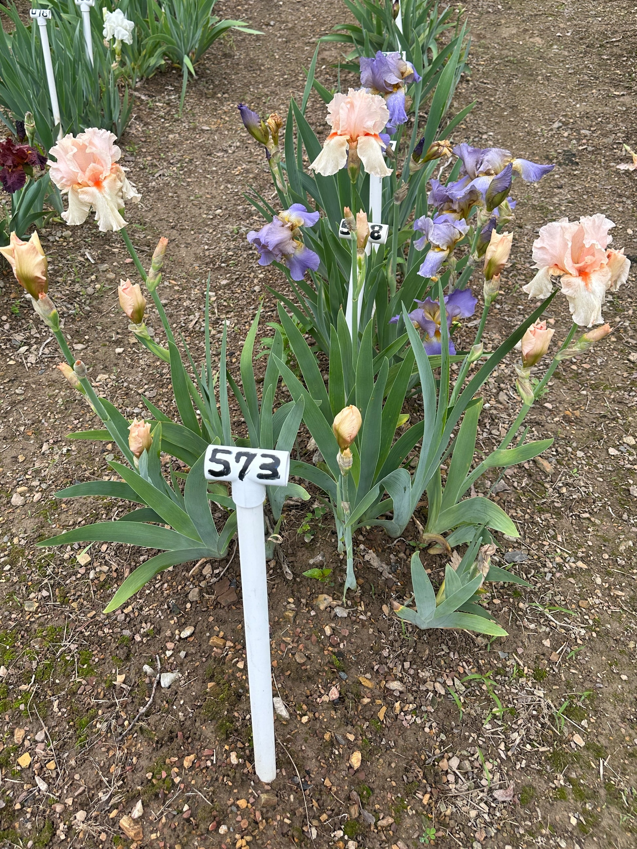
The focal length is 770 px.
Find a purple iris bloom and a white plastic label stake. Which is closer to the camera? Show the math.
Purple iris bloom: at (497, 163), depth ≈ 109.2 cm
White plastic label stake: at (252, 577), depth ≈ 80.7 cm
Depths: 80.7 < 109.2
Answer: white plastic label stake
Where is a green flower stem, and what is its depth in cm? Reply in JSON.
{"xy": [94, 400], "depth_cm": 99.1}
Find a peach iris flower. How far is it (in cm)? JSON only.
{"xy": [92, 178], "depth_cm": 95.7}
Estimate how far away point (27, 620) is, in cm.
118.0
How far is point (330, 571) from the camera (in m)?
1.20
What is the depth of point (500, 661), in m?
1.14
